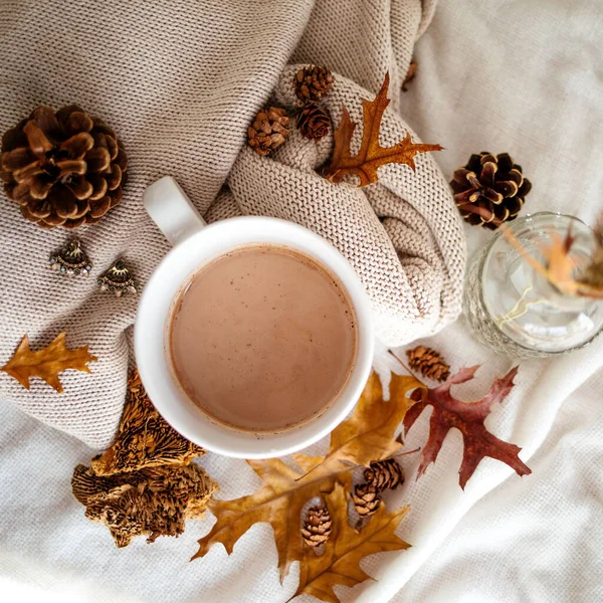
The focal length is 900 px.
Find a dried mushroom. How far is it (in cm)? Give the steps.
Location: (144, 499)
Edge pixels: (79, 501), (217, 489)
Apparent size = √((217 - 79)² + (501 - 489)²) = 139 px
Physical size ≈ 6.5 cm
Distance from the camera = focal length × physical size / apparent size = 900 × 6.5 / 139 = 42.1 cm
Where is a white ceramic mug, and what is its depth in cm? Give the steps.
Location: (180, 273)
Edge pixels: (166, 177), (290, 450)
Apparent size = √((290 - 166)² + (450 - 177)²) = 300 px
Physical size ≈ 12.2 cm
Distance from the camera = focal length × physical size / apparent size = 900 × 12.2 / 300 = 36.6 cm
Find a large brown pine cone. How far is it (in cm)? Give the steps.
Location: (489, 189)
Edge pixels: (460, 211), (521, 166)
Apparent size = √((521 - 460)² + (211 - 166)²) = 76 px
Physical size ≈ 3.5 cm
Distance from the camera = focal length × physical size / apparent size = 900 × 3.5 / 76 = 41.4 cm
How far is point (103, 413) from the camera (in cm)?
40.9
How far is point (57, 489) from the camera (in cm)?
43.9
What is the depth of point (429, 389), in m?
0.432
